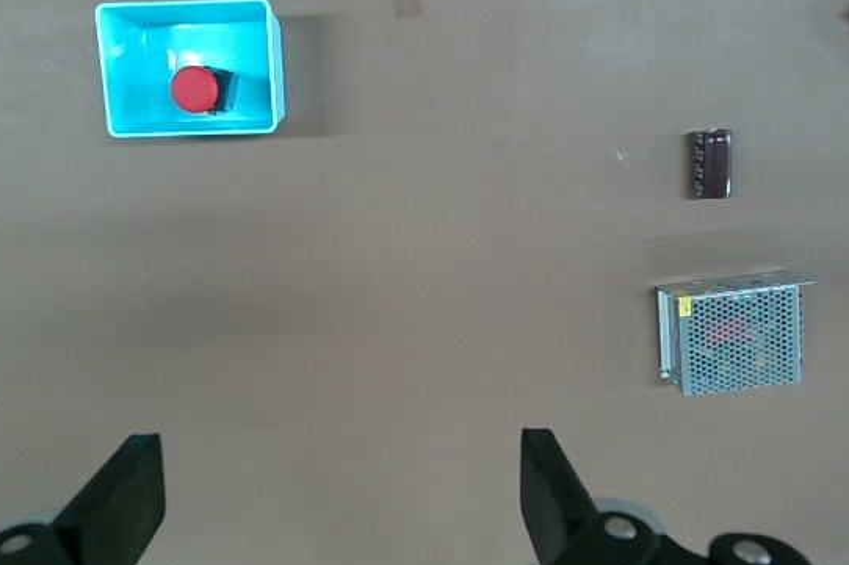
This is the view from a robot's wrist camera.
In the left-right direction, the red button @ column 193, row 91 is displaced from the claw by 14.5 centimetres to the left.
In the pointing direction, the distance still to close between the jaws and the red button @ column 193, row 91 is 34.1 centimetres.
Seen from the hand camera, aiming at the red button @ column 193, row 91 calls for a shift up.
